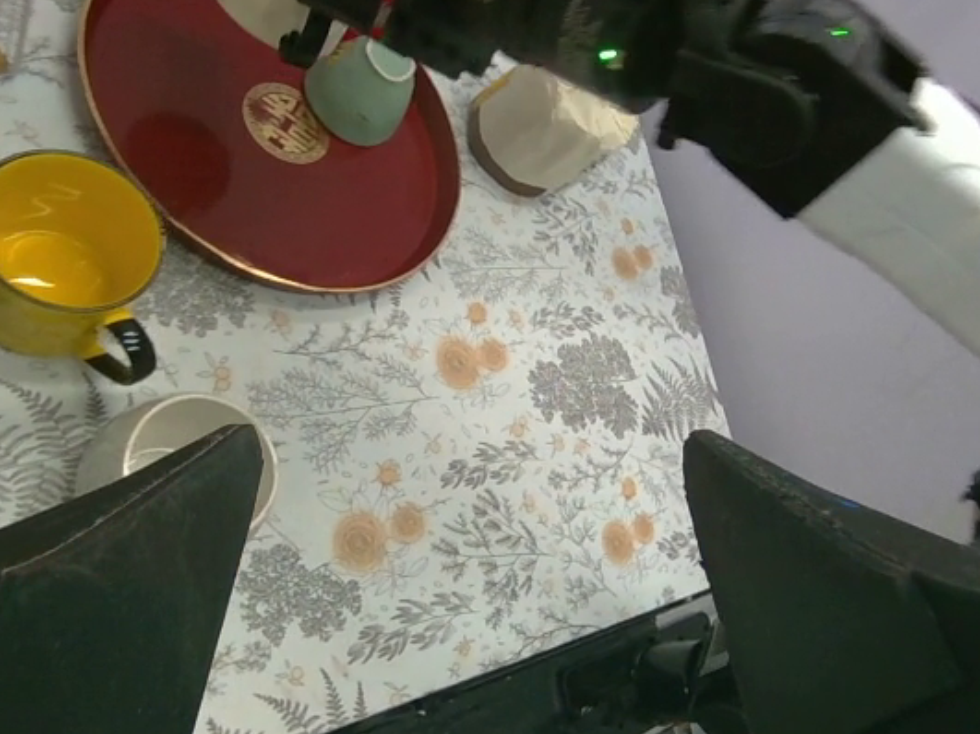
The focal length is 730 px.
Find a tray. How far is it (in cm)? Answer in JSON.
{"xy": [299, 209], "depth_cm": 54.3}
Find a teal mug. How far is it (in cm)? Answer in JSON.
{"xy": [357, 89], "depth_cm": 55.9}
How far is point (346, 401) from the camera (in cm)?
52.2
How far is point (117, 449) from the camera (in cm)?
34.3
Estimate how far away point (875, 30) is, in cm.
27.0
